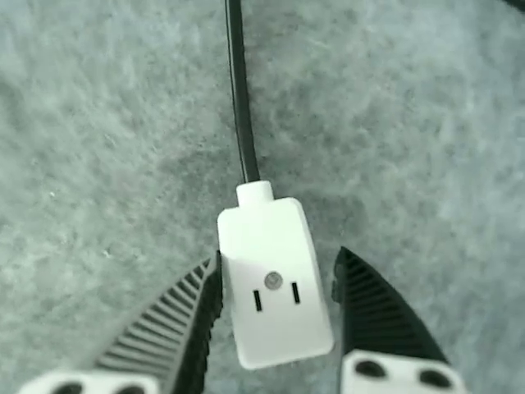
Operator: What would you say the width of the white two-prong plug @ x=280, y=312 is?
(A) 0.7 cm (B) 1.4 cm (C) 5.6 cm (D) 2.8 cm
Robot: D
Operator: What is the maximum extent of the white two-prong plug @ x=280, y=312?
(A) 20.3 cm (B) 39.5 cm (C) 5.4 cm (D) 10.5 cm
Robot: C
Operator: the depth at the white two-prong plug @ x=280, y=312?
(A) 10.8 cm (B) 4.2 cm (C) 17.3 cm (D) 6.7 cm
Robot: A
